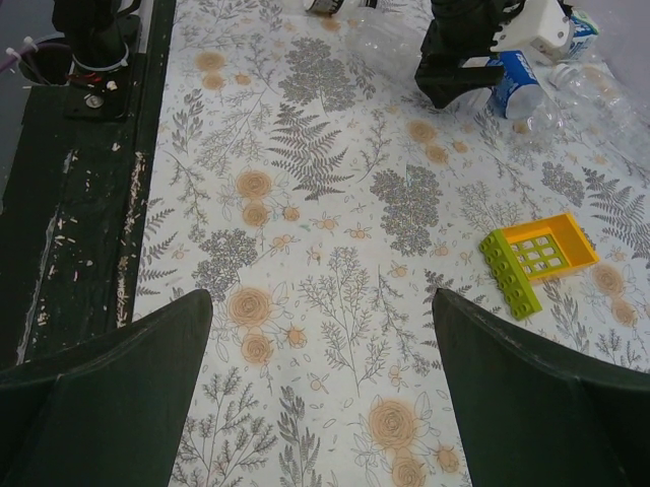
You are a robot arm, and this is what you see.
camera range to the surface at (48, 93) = 48.0 centimeters
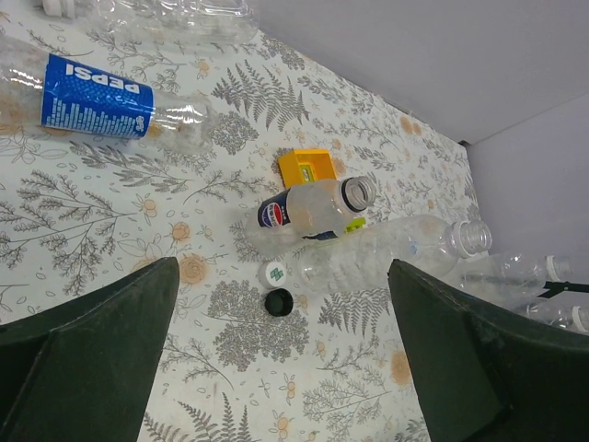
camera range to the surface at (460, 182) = 79.4 centimeters
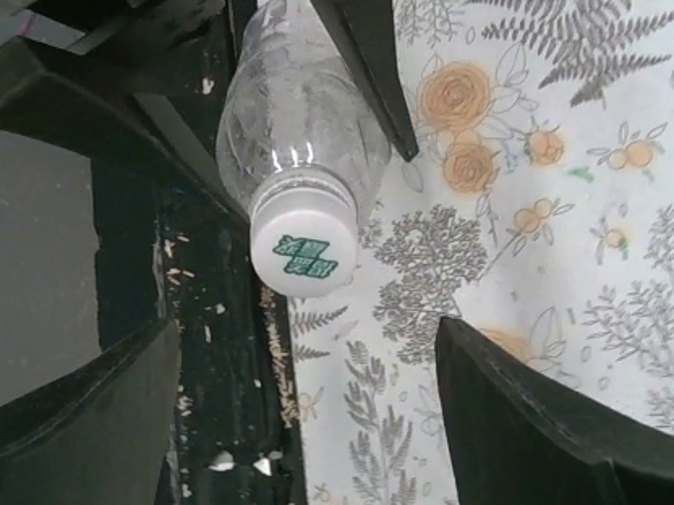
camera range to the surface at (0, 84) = 13.2 centimeters
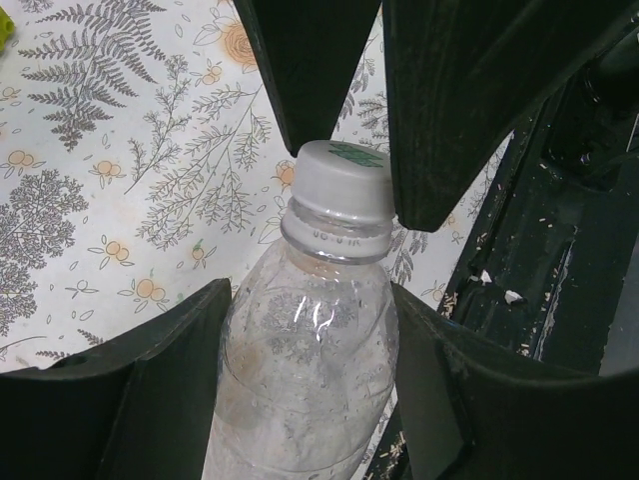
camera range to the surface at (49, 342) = 25.6 centimeters
